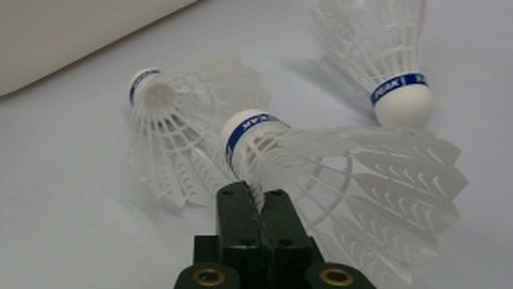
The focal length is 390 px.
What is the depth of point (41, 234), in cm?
16.8
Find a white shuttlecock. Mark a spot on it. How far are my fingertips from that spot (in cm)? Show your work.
Where the fingertips would meet: at (245, 213), depth ≈ 11.2 cm
White shuttlecock: at (369, 15), depth ≈ 18.7 cm
Forward = object depth - fingertip depth = 18.7 - 11.2 = 7.5 cm
Right of the fingertips ≈ 6.6 cm
Down from the fingertips ≈ -9.2 cm
Straight-line distance = √(forward² + right² + down²) = √(7.5² + 6.6² + (-9.2)²) = 13.6 cm
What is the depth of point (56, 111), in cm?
22.2
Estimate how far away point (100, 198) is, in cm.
17.9
